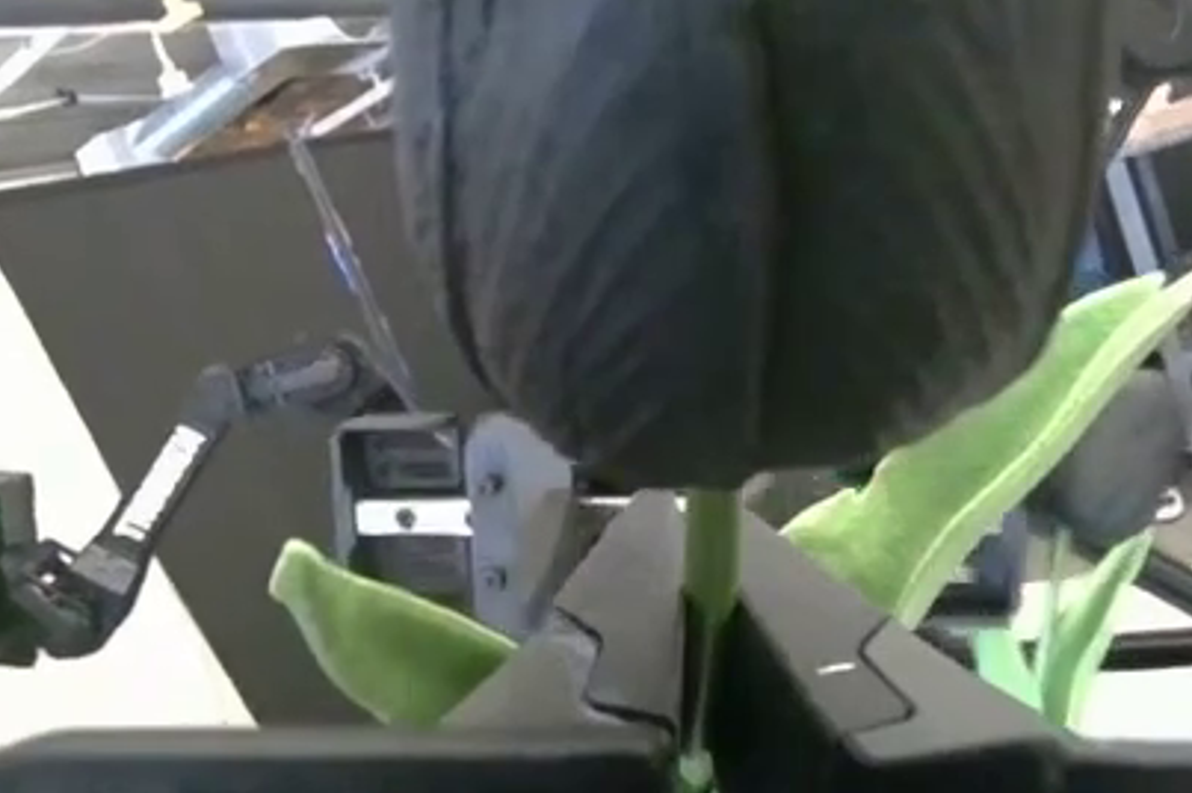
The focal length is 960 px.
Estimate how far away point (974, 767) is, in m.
0.044
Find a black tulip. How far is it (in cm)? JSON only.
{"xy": [755, 137], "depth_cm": 6.1}
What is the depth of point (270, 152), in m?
2.386
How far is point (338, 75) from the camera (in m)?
4.764
